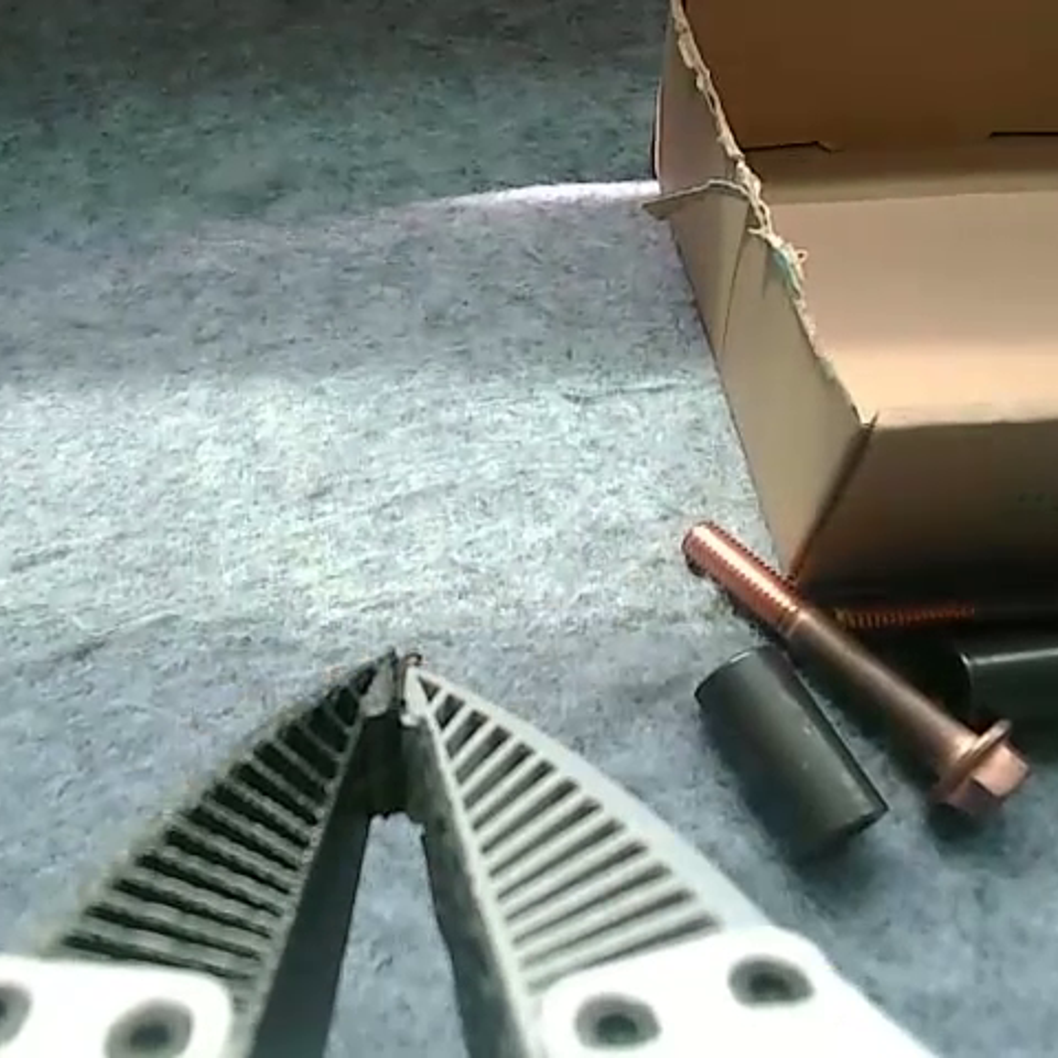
> Measure longest side of the loose sleeve. Answer in inches. Tell me briefly.
Somewhere around 1.3 inches.
> The loose bolt seen at (849, 673) from the loose sleeve seen at (792, 750), distance? Answer in inches. Tell me briefly.
About 1.0 inches apart.
> gripper aperture needed for the loose sleeve? Answer in inches. Tell me briefly.
Approximately 0.7 inches.
> The loose sleeve is how far from the camera? Answer in inches. Tell me briefly.
About 6.7 inches from the camera.
